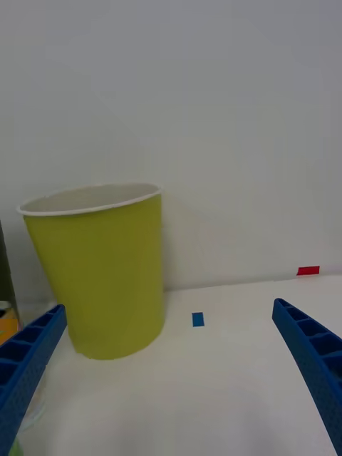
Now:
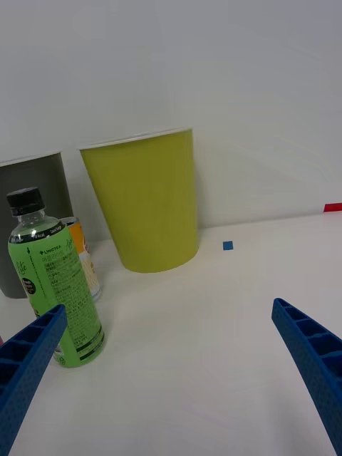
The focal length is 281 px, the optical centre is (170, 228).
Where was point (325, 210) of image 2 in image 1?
[298, 273]
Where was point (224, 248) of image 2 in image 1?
[194, 323]
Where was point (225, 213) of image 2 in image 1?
[194, 275]
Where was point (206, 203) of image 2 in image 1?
[174, 264]
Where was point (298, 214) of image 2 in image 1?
[271, 277]
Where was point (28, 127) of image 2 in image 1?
out of view
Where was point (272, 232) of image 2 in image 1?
[246, 301]
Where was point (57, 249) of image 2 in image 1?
out of view
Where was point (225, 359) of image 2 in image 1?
out of view
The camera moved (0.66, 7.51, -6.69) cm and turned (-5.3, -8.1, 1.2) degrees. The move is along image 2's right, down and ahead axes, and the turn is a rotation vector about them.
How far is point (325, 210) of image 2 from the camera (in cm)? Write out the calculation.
In image 1: (298, 273)
Lens distortion: small
Corrected for the turn = (298, 273) rotated by (5.3, 8.1, -1.2) degrees = (349, 246)
Disparity in y = 246 - 210 = 36 px
Pixels from centre = 246 - 228 = 18 px
Depth = (focal length * move down - pixels from centre * move ahead) / disparity = (281 * 7.51 - 18 * (-6.69)) / 36 = (2110.31 - (-120.42)) / 36 = 2230.73 / 36 = 62.0 cm
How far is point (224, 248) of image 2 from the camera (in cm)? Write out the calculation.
In image 1: (194, 323)
Lens distortion: small
Corrected for the turn = (194, 323) rotated by (5.3, 8.1, -1.2) degrees = (235, 296)
Disparity in y = 296 - 248 = 48 px
Pixels from centre = 296 - 228 = 68 px
Depth = (focal length * move down - pixels from centre * move ahead) / disparity = (281 * 7.51 - 68 * (-6.69)) / 48 = (2110.31 - (-454.92)) / 48 = 2565.23 / 48 = 53.4 cm
